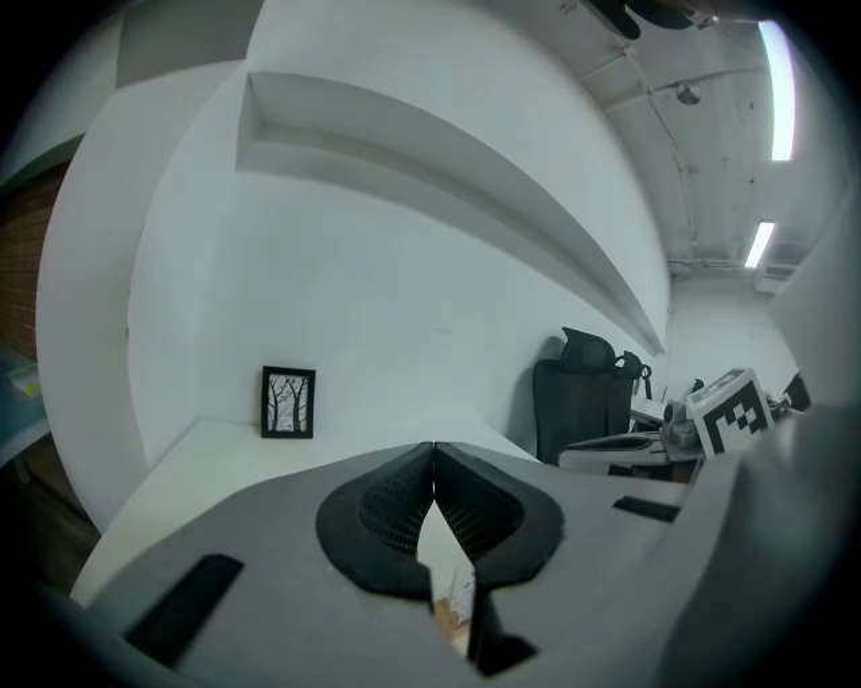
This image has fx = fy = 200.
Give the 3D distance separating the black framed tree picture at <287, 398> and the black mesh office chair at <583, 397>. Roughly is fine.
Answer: 1006 millimeters.
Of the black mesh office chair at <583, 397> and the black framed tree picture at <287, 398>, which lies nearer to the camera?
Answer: The black framed tree picture.
